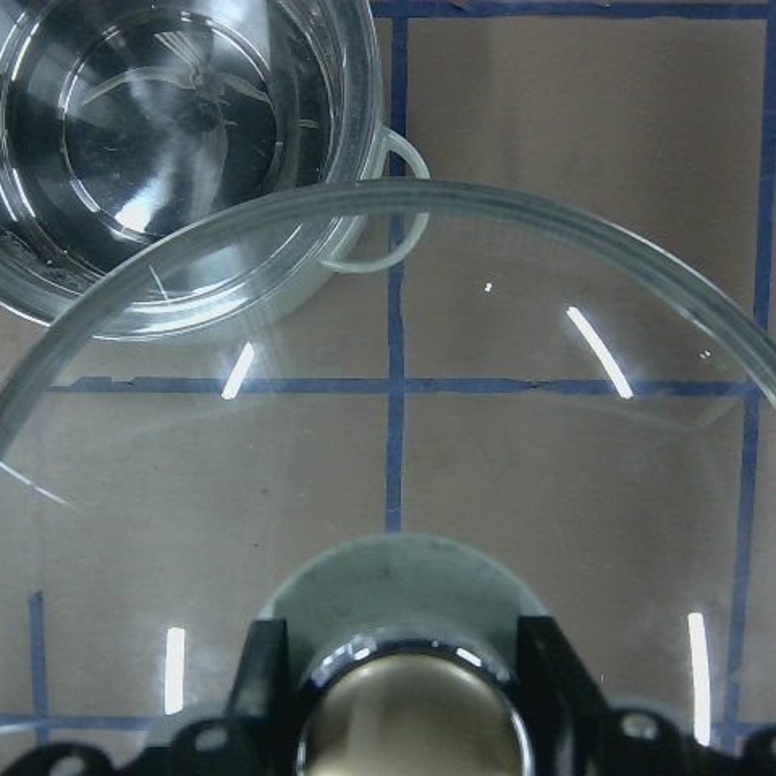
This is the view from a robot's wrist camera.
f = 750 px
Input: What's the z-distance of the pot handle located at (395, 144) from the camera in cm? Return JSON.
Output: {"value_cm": 36.5}
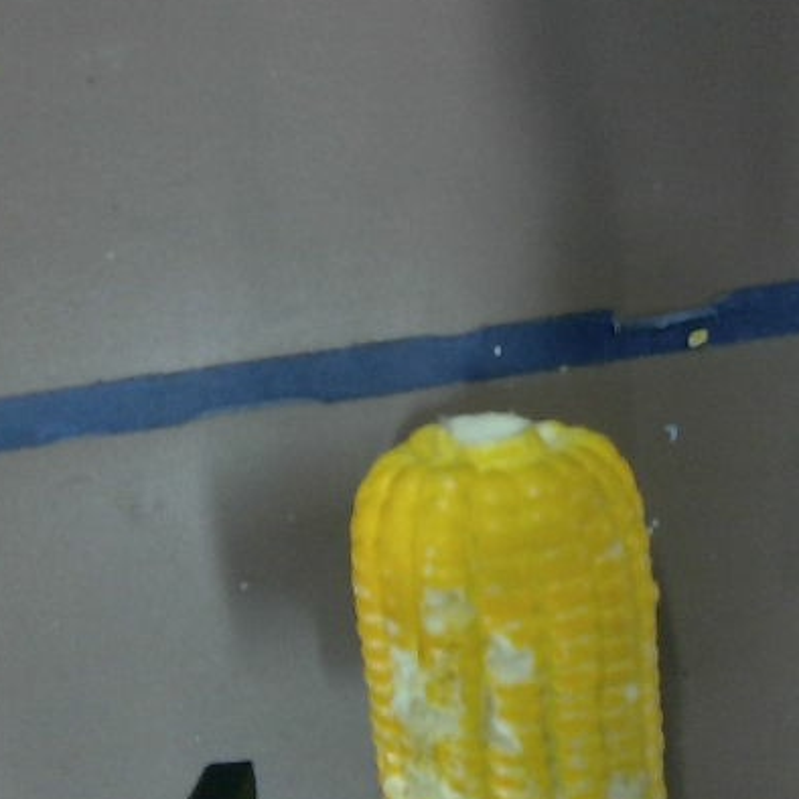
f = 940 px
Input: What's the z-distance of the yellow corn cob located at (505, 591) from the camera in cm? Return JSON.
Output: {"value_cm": 13.5}
